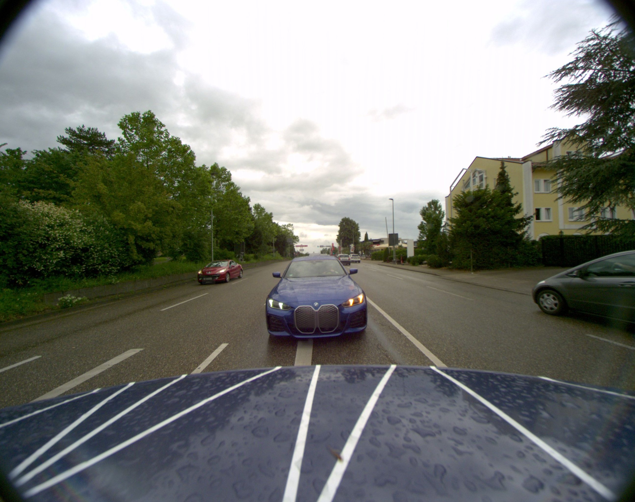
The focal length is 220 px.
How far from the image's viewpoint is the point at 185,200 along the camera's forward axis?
48.3 ft

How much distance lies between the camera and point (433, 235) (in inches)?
1667

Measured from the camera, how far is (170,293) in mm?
11174

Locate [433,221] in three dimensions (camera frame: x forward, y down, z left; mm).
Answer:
(42744, -6071, -22012)

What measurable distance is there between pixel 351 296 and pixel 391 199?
29.1 meters

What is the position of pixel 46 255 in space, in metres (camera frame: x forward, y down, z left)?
(7.55, 0.07, 9.21)

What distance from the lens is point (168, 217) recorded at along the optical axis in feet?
41.4

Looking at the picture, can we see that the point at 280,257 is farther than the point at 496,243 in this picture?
Yes

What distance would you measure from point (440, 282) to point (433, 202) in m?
36.5

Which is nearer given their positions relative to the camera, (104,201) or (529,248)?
(104,201)

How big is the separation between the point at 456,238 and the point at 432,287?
26.9 ft

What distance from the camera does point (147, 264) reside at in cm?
1257

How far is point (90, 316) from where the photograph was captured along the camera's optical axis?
7119 millimetres

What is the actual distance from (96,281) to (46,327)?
4.17m

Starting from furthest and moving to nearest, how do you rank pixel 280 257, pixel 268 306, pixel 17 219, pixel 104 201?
pixel 280 257 > pixel 104 201 > pixel 17 219 > pixel 268 306

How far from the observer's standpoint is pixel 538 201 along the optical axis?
2456 centimetres

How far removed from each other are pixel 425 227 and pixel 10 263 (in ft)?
160

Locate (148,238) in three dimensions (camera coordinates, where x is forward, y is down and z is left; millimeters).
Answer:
(11033, -735, 8442)

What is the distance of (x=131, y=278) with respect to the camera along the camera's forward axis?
10719 millimetres

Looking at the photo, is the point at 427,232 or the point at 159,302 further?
the point at 427,232

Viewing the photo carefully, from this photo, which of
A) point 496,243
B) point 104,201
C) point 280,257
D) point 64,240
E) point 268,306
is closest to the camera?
point 268,306

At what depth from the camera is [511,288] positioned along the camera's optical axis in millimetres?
10000

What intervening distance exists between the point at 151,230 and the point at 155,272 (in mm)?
2941
